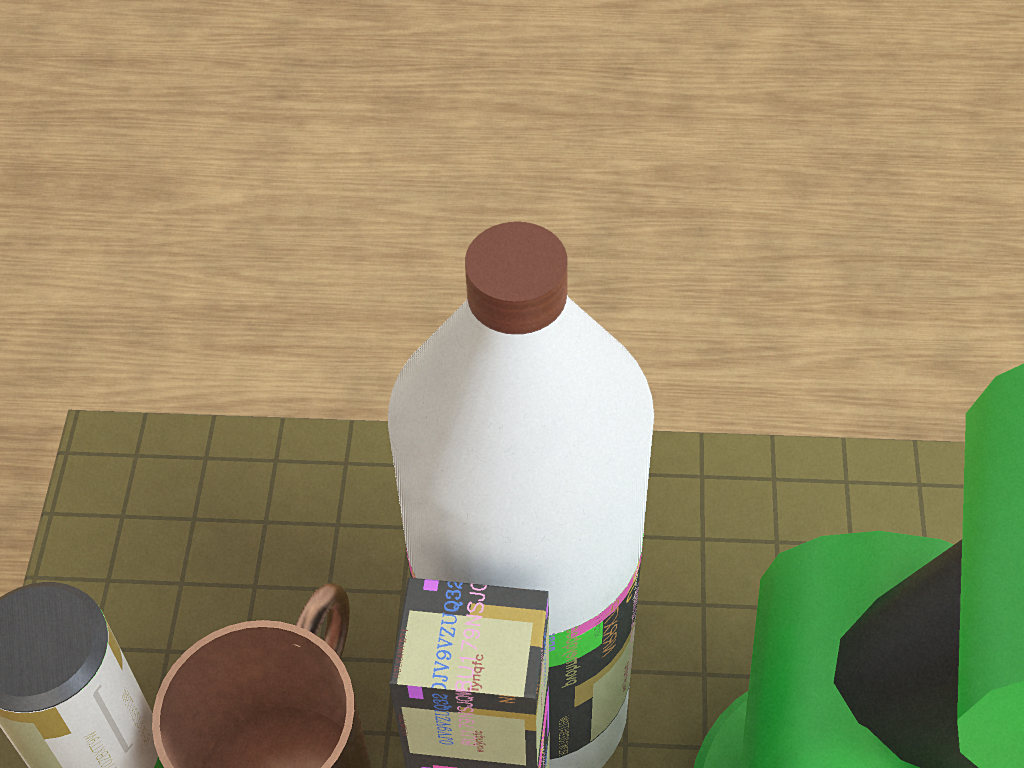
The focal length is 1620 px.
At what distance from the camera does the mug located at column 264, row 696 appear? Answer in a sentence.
It's 28.0 inches away.
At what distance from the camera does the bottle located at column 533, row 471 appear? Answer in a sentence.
It's 19.7 inches away.
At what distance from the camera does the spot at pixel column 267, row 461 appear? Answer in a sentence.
It's 31.6 inches away.
